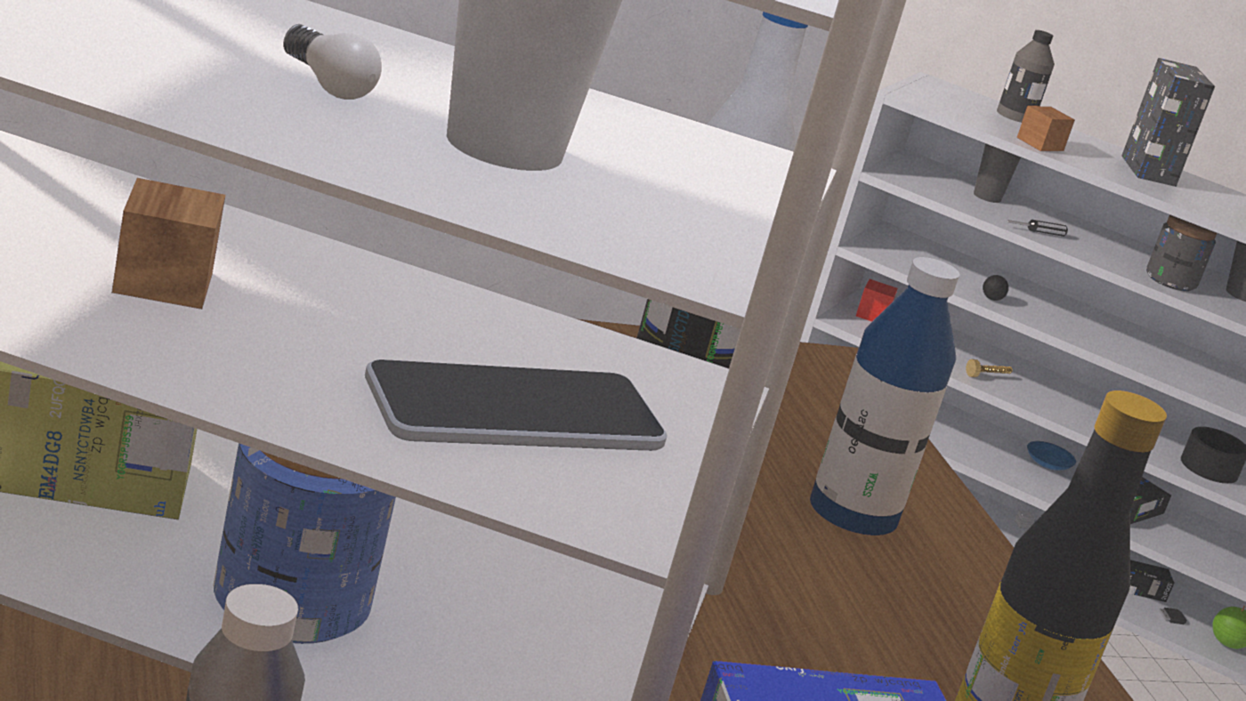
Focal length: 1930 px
When you look at this picture and think about how far things are from the camera, which would you say is nearer, the block near 167,243 or the bottle near 889,406? Reply in plain English.
Answer: The block is closer to the camera.
Please determine how far apart the block near 167,243 and the bottle near 889,406 are. Answer in inches. Reply in plain English.
Answer: Somewhere around 18.3 inches.
What's the z-distance of the bulb near 336,60 from the camera in inches? Reply in plain English.
Answer: About 35.8 inches.
